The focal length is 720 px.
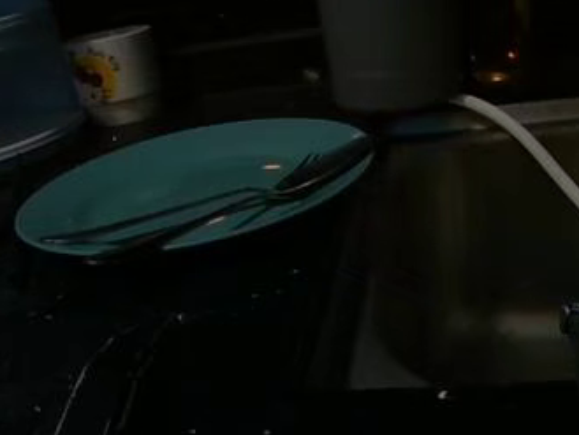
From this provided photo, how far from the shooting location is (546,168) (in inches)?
21.70

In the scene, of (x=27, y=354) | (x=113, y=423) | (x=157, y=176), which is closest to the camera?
(x=113, y=423)

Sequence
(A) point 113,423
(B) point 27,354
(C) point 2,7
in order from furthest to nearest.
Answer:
(C) point 2,7 → (B) point 27,354 → (A) point 113,423

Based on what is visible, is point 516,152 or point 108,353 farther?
point 516,152

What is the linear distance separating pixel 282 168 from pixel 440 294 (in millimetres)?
201

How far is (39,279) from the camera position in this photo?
37.3 cm

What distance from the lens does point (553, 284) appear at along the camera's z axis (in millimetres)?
601

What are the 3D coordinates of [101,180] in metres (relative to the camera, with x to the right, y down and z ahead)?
(-0.129, -0.026, 0.496)

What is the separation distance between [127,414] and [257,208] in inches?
12.27

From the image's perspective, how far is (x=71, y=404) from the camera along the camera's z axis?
0.260 feet

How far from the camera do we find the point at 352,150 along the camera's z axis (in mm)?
419

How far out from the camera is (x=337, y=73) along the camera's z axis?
1.913 feet

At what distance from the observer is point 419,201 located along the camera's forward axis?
0.562 meters

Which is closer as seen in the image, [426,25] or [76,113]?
[426,25]

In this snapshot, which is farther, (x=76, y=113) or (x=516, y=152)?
(x=76, y=113)

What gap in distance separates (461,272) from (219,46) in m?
0.329

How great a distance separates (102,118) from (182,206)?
12.58 inches

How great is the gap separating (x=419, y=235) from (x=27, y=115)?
35.8 cm

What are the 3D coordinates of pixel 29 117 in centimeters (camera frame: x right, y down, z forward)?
(-22.9, -8.9, 63.8)

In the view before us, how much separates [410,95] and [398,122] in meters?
0.035

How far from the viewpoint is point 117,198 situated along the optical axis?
47.7cm

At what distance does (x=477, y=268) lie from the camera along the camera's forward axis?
1.981 ft

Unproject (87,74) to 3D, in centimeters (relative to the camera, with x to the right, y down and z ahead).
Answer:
(-18.9, -13.3, 67.4)
